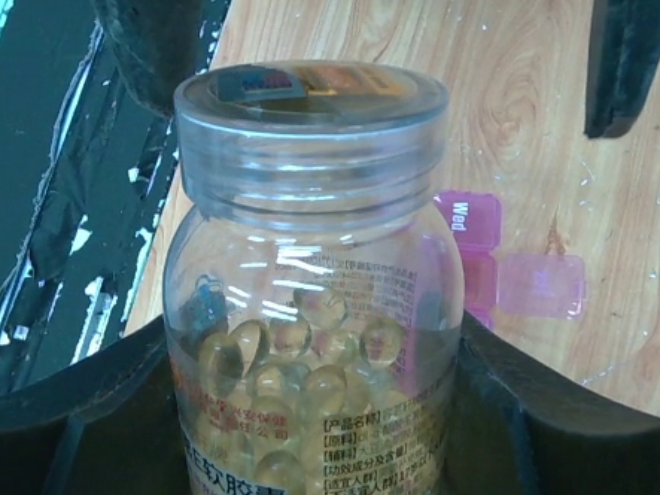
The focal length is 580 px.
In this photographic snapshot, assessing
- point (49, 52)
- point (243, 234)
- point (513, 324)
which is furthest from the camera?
point (49, 52)

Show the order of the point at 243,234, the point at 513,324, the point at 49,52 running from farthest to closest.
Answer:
the point at 49,52 > the point at 513,324 > the point at 243,234

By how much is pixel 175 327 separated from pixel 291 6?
0.881ft

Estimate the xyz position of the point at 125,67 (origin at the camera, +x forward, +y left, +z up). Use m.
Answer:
(0.092, 0.032, 0.029)

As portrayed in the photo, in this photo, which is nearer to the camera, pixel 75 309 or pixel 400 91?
pixel 400 91

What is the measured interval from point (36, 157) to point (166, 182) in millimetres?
71

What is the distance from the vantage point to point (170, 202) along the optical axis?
30.8 cm

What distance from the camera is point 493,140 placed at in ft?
0.996

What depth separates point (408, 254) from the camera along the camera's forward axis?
8.0cm

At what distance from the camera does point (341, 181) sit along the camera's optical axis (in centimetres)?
7.0

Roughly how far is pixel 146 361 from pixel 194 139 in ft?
0.139

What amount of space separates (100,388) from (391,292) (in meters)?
0.044

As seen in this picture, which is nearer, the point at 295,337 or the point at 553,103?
the point at 295,337

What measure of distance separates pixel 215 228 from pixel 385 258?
2.4cm

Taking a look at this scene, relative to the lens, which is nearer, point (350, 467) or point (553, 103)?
point (350, 467)

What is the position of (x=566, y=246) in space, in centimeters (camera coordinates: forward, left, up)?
(29.6, -12.3, 0.0)

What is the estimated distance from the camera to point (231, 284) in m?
0.080

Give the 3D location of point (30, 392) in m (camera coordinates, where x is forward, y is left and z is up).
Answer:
(0.085, 0.043, -0.021)

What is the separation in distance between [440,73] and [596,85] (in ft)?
0.800

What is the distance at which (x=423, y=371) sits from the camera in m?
0.086

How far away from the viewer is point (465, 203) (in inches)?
10.91

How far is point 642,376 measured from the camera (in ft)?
0.945

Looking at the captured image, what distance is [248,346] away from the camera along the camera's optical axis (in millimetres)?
80
